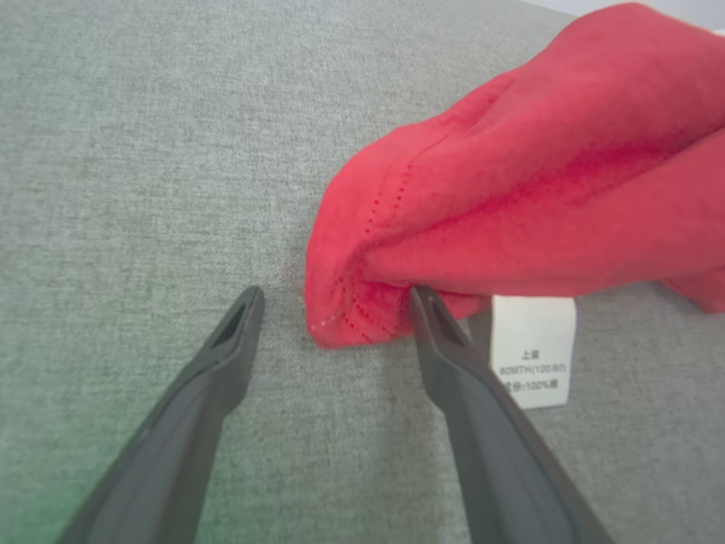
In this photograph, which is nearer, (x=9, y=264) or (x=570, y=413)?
(x=9, y=264)

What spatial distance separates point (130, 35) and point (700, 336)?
254mm

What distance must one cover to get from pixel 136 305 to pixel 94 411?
1.07 inches

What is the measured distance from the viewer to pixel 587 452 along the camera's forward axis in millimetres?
113

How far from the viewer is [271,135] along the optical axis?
129 millimetres

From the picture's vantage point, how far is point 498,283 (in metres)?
0.106

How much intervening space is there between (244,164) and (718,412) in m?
0.194

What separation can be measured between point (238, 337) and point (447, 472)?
67 millimetres

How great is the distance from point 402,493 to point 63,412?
0.279 feet

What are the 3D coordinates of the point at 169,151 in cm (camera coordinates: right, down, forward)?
(-6.2, -3.9, 11.4)

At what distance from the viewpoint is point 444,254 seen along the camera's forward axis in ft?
0.339

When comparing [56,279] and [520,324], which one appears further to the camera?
[520,324]

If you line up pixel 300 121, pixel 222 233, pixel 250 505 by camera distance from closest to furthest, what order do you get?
pixel 250 505 → pixel 222 233 → pixel 300 121

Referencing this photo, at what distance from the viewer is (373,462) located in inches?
3.68

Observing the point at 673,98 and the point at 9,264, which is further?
the point at 673,98

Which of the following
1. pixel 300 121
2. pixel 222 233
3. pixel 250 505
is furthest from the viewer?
pixel 300 121

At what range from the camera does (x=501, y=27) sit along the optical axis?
23.8 cm

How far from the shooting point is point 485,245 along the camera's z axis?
0.350 feet

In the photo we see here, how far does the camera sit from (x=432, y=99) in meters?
0.165

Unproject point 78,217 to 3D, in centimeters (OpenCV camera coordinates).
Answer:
(-7.9, -1.5, 9.6)

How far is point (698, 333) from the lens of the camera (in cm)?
14.9

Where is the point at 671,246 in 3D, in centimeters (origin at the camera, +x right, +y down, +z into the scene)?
(9.2, -0.8, 11.4)

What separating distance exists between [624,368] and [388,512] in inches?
3.81
